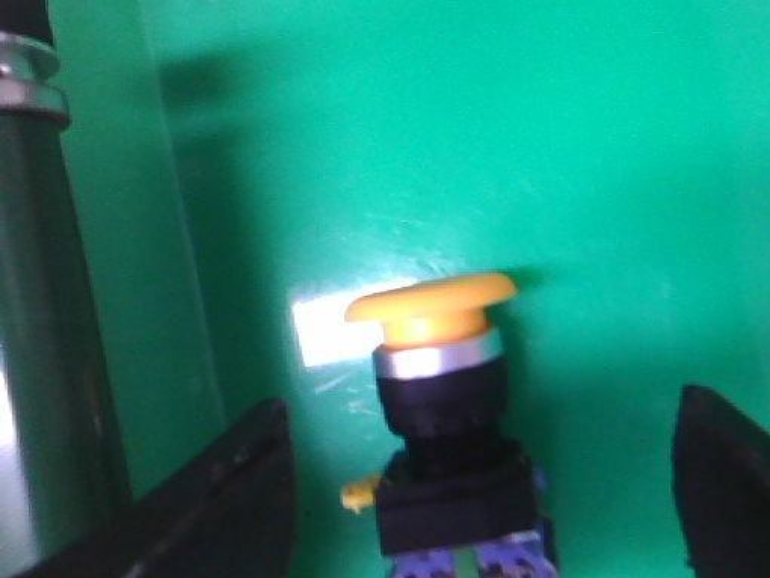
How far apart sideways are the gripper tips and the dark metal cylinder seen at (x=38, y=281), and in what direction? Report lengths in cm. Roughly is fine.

For the dark metal cylinder seen at (x=38, y=281): 8 cm to the left.

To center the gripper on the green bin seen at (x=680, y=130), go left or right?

Going by the photo, right.

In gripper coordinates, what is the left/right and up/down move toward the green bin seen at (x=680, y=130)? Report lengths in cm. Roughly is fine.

The alignment correction needed for the green bin seen at (x=680, y=130) in the gripper frame is 5 cm to the right and 3 cm up.

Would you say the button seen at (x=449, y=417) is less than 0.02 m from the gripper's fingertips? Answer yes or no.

No.

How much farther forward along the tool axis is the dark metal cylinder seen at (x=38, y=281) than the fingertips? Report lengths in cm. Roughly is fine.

Close to 2 cm.

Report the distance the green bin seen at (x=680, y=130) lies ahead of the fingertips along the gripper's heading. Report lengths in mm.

89 mm more.

